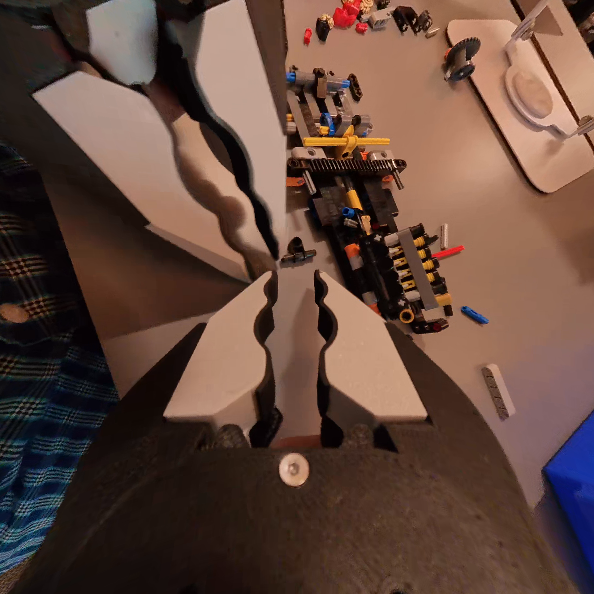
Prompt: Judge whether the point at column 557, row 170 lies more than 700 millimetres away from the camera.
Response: No

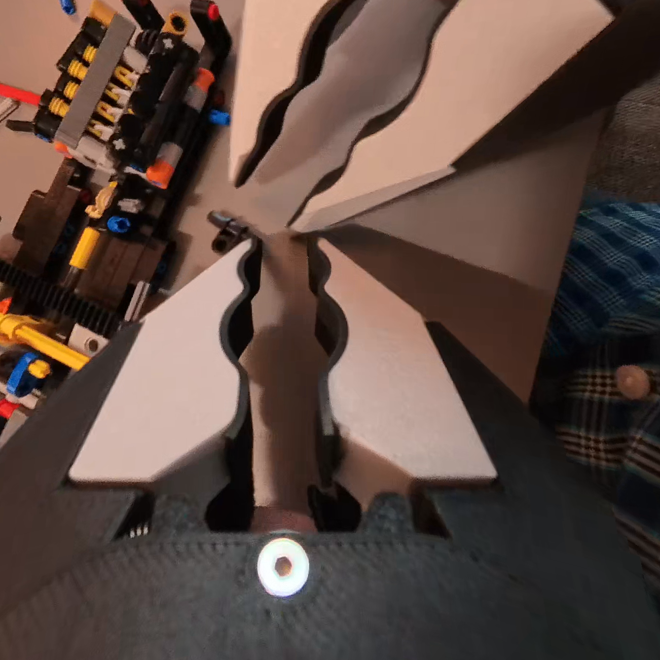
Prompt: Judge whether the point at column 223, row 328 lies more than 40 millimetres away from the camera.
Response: Yes

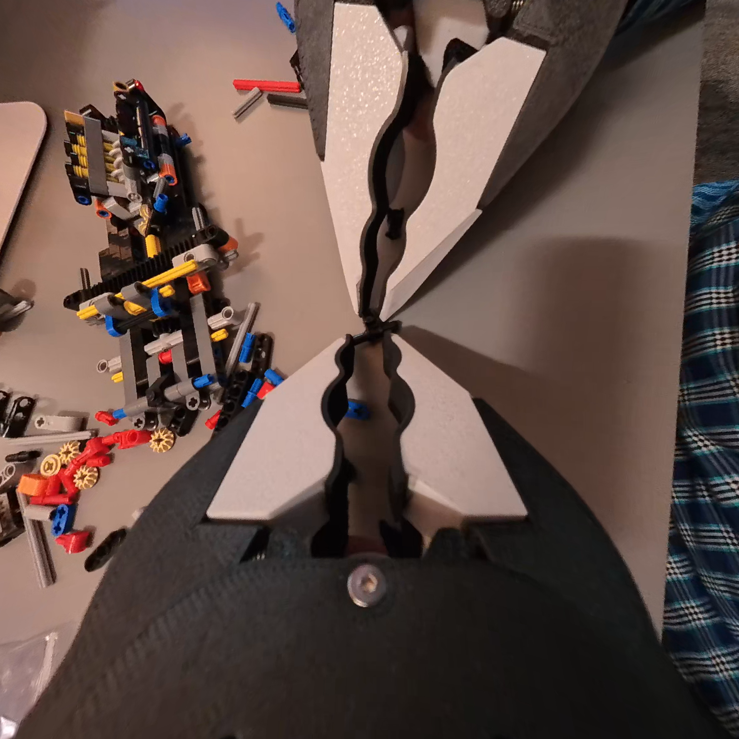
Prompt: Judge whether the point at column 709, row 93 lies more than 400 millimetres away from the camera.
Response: Yes

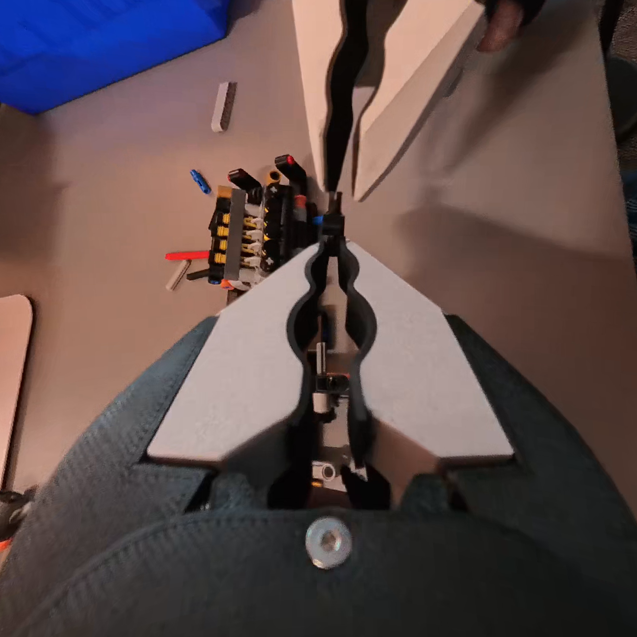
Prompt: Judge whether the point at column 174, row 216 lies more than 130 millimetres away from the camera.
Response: Yes

